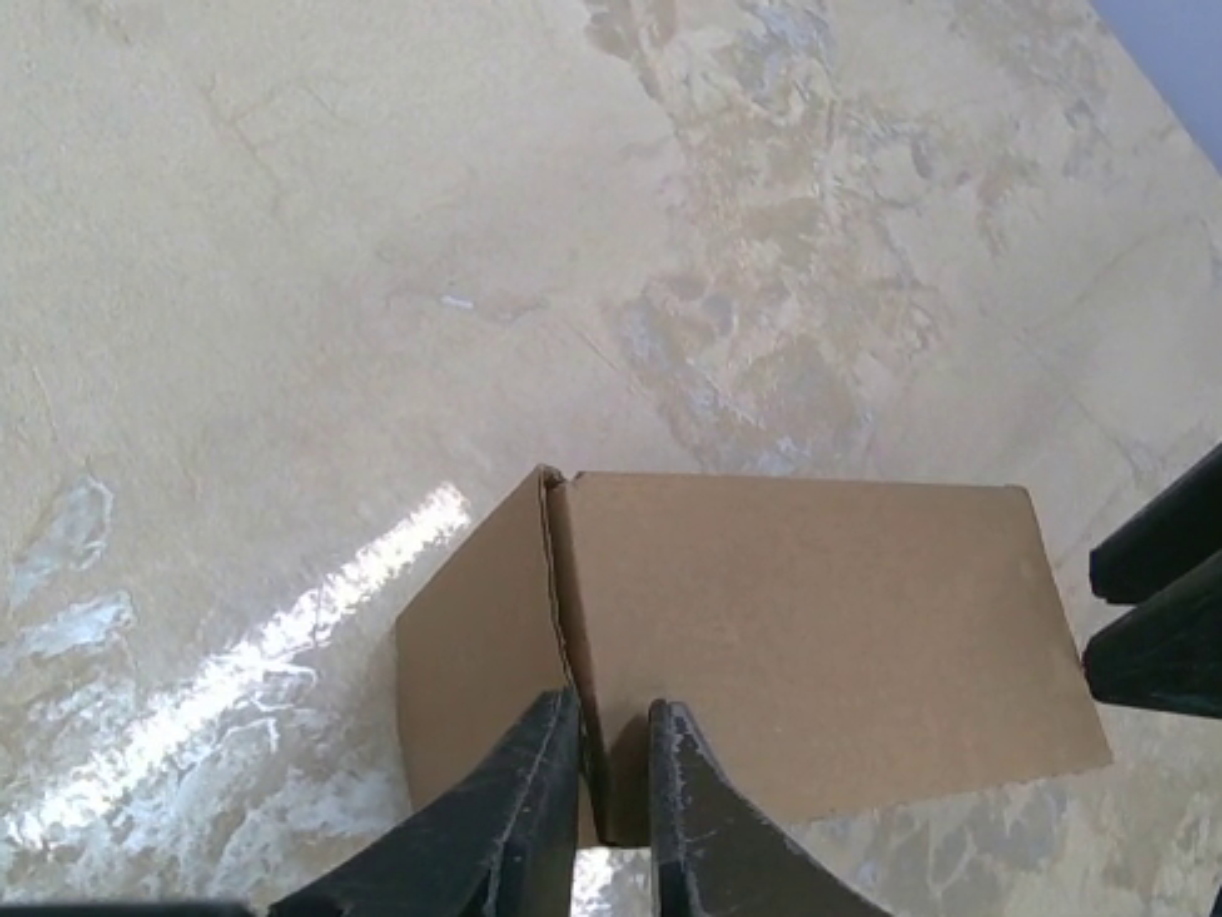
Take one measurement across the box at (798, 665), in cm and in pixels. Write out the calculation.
Physical span ≈ 14.9 cm
Edge pixels: (398, 648), (1084, 678)
Span in pixels = √((1084 − 398)² + (678 − 648)²) = 687 px
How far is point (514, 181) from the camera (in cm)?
29.8
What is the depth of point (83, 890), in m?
0.195
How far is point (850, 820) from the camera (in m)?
0.286
